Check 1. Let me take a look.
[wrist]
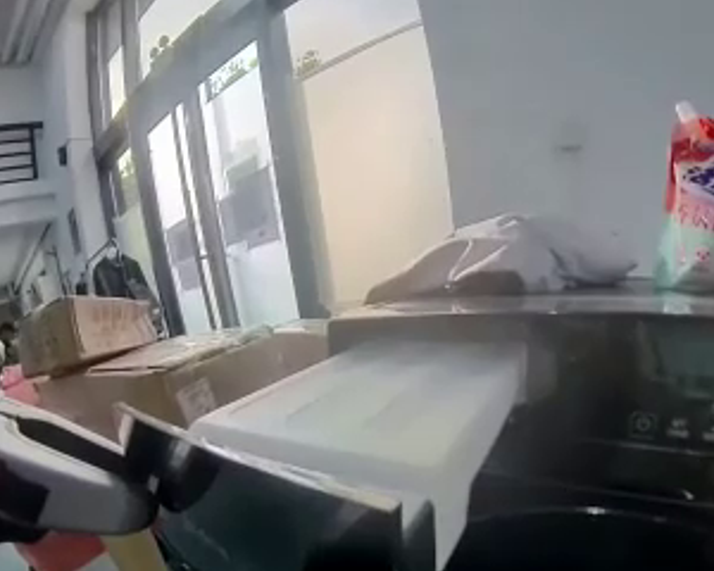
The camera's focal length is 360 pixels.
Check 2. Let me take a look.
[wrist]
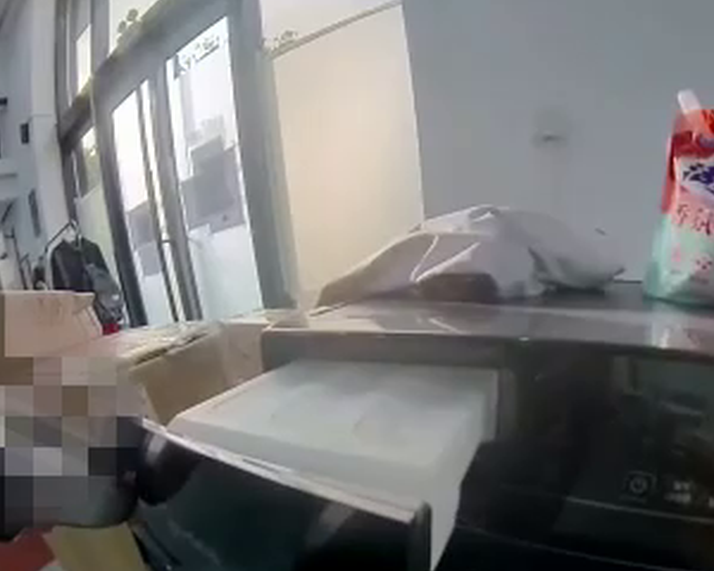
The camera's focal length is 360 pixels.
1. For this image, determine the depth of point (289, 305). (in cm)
187.6cm
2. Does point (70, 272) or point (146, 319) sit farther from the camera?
Point (146, 319)
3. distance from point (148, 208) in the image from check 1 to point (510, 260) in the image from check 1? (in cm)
313.8cm
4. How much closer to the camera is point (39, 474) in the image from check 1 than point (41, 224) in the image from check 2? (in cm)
281.1cm
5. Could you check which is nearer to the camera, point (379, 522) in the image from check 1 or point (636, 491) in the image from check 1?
Point (379, 522) in the image from check 1
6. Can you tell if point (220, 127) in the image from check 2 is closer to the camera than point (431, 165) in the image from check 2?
No
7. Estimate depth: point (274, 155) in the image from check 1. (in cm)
201.6cm
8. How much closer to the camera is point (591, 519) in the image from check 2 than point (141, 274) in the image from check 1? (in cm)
258.9cm
